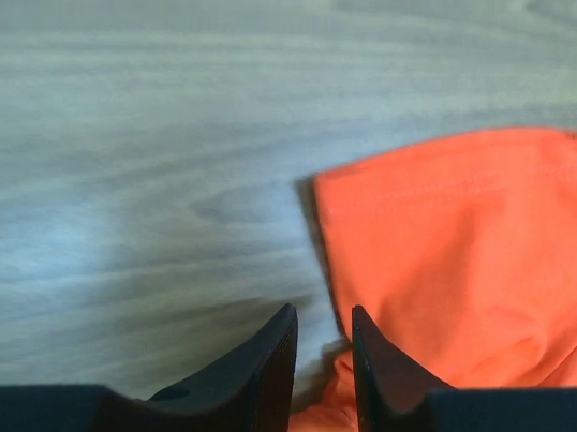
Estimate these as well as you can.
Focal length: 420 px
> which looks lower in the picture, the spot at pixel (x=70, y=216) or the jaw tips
The jaw tips.
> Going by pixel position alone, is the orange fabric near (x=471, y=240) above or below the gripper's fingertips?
Above.
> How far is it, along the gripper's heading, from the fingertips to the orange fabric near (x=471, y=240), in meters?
About 0.043 meters.
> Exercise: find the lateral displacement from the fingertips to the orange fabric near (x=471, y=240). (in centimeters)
Right 6.4 centimeters.
